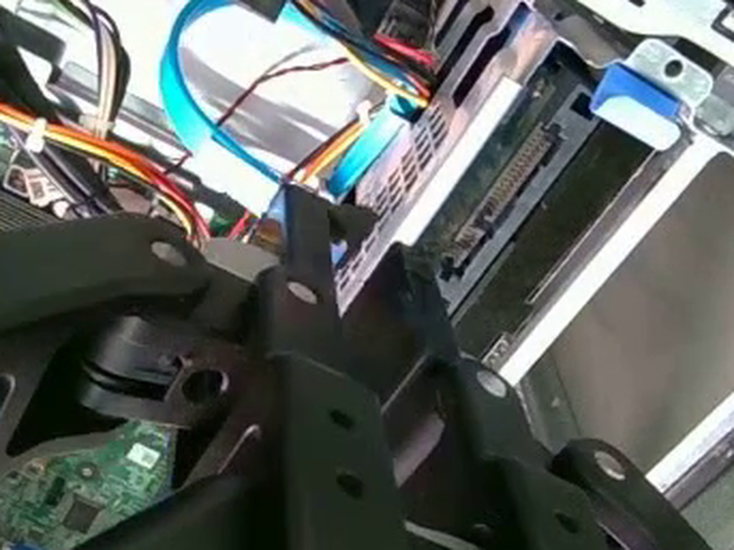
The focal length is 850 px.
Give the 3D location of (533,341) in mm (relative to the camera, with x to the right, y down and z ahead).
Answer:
(38, 16, 200)

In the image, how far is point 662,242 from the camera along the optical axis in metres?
0.291

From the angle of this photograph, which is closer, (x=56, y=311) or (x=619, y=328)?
(x=56, y=311)

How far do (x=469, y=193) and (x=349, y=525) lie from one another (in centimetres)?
12.5

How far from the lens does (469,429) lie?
0.386 ft

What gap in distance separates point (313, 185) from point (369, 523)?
20.2 cm

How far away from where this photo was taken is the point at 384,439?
0.094 m

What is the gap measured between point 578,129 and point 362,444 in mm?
108

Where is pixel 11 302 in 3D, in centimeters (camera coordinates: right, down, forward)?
(-3.7, 0.3, 8.5)

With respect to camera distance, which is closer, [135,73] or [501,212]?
[501,212]

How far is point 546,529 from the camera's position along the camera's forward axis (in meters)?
0.093

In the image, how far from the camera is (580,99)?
17.6 centimetres

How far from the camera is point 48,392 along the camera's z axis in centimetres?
10.2

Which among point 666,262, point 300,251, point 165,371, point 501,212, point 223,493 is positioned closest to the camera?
point 223,493

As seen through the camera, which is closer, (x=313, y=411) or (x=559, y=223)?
(x=313, y=411)

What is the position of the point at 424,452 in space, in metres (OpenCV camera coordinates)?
(0.008, 0.026, 0.125)

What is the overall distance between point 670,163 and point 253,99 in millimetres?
187

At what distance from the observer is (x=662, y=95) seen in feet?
0.559

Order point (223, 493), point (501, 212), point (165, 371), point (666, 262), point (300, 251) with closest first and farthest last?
1. point (223, 493)
2. point (165, 371)
3. point (300, 251)
4. point (501, 212)
5. point (666, 262)

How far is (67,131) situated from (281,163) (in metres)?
0.124

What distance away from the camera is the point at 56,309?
0.088m

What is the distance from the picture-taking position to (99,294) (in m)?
0.095
